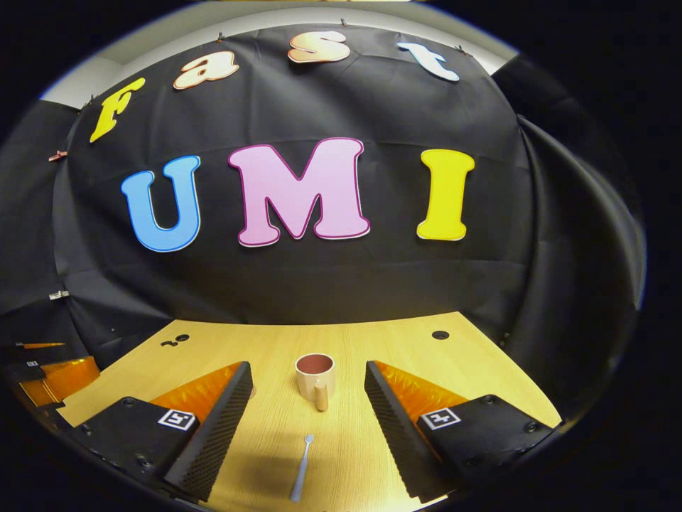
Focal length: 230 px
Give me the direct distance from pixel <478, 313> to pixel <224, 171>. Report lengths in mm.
Somewhere around 998 mm.
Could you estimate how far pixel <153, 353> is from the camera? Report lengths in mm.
The depth is 467 mm.
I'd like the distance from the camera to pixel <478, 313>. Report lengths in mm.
It's roughly 737 mm from the lens.
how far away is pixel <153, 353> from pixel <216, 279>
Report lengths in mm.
Best guess: 362 mm.
